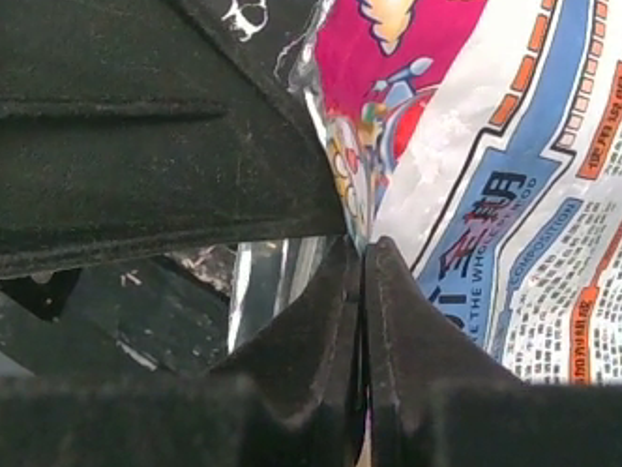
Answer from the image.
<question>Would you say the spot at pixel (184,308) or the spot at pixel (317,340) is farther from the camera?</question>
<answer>spot at pixel (184,308)</answer>
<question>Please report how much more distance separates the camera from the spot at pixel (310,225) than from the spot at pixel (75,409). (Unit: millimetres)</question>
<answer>106</answer>
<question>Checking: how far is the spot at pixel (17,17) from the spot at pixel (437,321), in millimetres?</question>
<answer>71</answer>
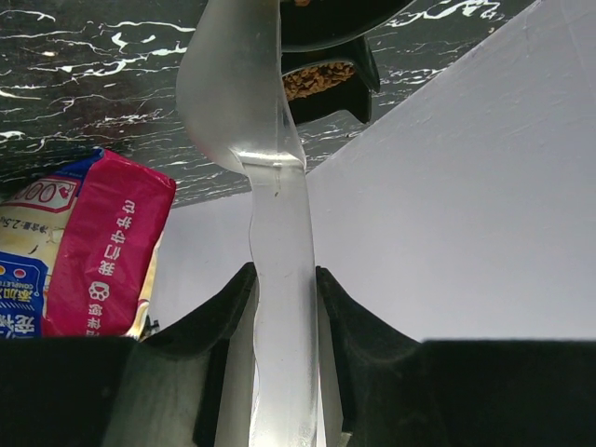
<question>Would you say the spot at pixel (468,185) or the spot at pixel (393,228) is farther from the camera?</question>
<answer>spot at pixel (393,228)</answer>
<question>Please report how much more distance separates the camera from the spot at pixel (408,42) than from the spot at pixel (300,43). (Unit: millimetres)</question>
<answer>149</answer>
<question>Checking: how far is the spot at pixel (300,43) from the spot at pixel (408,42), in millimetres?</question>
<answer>205</answer>
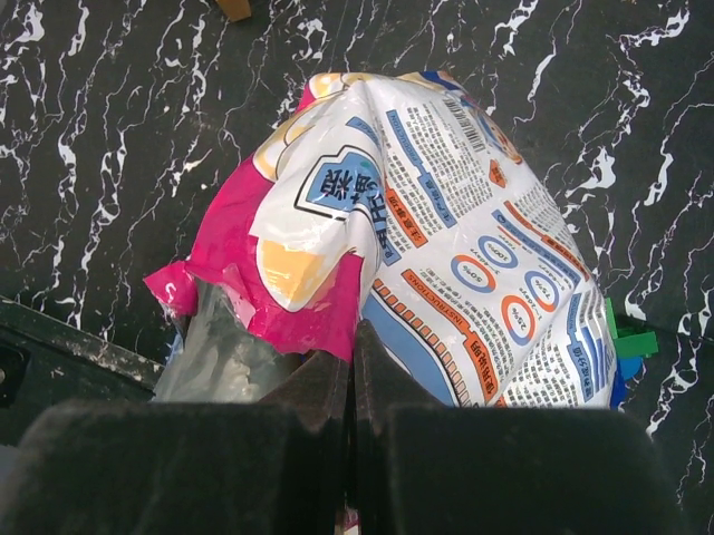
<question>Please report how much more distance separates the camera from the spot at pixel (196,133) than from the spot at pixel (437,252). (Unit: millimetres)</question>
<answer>239</answer>
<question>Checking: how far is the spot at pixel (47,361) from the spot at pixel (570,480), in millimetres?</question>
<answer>589</answer>
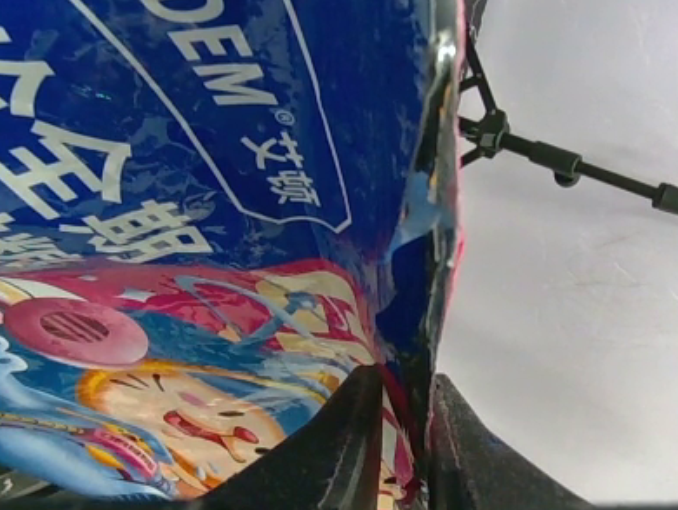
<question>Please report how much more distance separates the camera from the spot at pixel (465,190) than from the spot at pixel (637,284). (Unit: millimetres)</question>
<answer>95</answer>
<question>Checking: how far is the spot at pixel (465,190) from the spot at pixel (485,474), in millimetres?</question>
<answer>659</answer>
